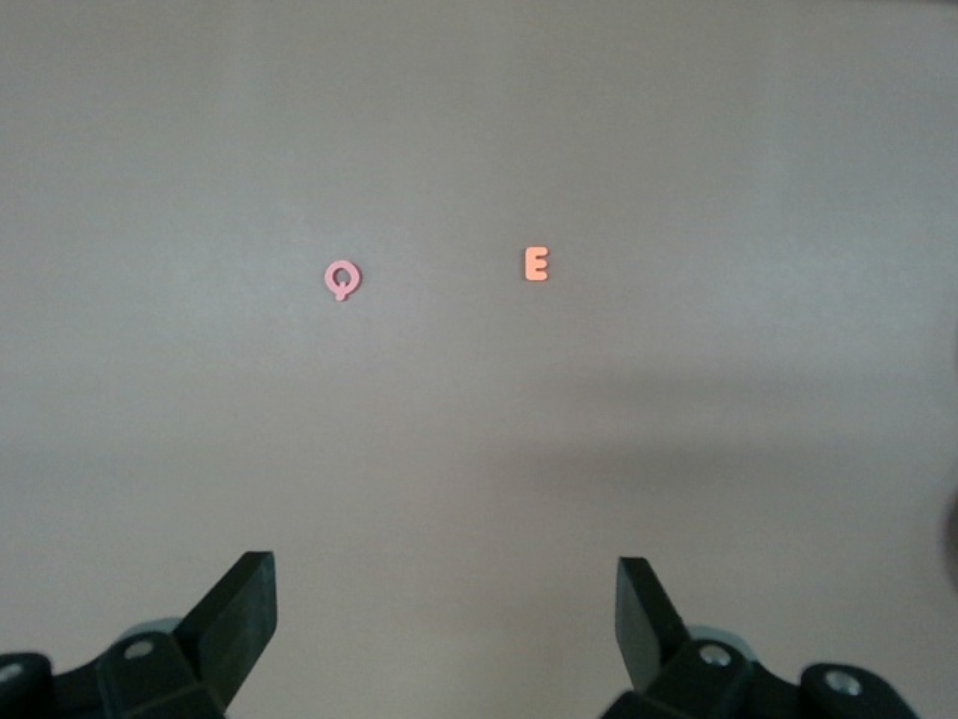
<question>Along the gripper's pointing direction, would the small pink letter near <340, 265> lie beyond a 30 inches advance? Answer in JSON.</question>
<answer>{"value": false}</answer>
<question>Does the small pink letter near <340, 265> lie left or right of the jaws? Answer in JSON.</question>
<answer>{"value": "left"}</answer>
